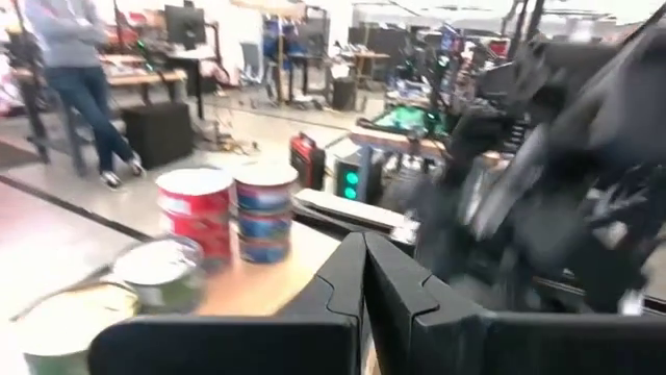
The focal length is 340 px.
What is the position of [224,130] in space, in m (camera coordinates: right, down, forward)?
(-1.381, -0.743, 4.197)

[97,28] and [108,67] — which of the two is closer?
[97,28]

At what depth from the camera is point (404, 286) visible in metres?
0.069

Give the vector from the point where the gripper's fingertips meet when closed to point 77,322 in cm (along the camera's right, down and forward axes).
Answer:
(-22.7, 9.2, 17.1)

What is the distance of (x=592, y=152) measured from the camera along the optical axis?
18.6 centimetres

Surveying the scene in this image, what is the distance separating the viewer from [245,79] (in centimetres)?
515.6

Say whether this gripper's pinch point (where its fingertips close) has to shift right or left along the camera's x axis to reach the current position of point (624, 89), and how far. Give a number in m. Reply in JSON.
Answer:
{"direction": "right", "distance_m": 0.137}

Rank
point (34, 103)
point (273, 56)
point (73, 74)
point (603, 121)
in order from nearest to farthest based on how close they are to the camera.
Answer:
point (603, 121) → point (73, 74) → point (34, 103) → point (273, 56)

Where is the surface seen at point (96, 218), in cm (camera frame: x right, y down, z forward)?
(-167.4, 19.5, 234.1)

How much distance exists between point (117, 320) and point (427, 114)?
6.250 ft

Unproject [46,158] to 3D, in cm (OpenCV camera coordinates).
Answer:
(-273.6, -29.8, 315.9)

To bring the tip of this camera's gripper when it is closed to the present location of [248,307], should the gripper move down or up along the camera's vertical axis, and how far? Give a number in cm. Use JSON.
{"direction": "down", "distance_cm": 11.9}

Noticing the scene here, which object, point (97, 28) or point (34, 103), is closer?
point (97, 28)

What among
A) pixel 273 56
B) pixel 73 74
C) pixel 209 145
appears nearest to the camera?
pixel 73 74

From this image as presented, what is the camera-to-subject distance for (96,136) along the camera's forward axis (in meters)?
2.672

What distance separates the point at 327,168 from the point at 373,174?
1.001m

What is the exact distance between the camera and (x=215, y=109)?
4.851 m

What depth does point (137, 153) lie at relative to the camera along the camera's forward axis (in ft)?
10.005

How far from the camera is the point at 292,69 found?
5.112m

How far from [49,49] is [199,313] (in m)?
3.025

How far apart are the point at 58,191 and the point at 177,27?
2233 millimetres

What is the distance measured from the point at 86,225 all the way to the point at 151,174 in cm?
92.2

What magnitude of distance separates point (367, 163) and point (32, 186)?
2696 mm

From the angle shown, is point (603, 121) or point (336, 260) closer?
point (336, 260)

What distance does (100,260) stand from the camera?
1.943 m

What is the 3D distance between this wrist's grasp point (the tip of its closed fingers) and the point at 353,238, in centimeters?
1.3

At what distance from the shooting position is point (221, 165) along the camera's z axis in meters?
3.307
